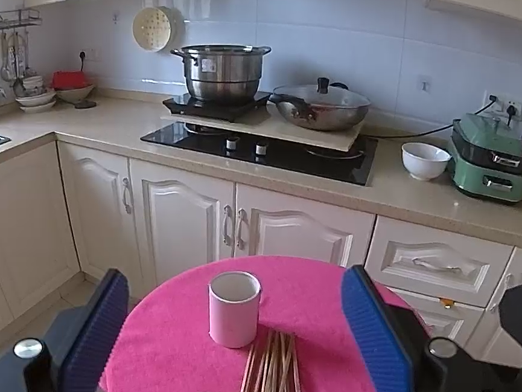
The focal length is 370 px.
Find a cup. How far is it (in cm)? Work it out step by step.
Position in the image: (238, 326)
Opposite edges: (209, 309), (258, 309)
Apparent size = 258 - 209 = 49 px
Real size: about 7.6 cm
Depth = focal length * real size / apparent size = 370 * 7.6 / 49 = 57.4 cm
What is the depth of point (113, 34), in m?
1.76
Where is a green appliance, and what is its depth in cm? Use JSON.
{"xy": [489, 159], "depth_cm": 81.2}
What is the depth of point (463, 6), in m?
0.83
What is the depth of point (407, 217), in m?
0.86
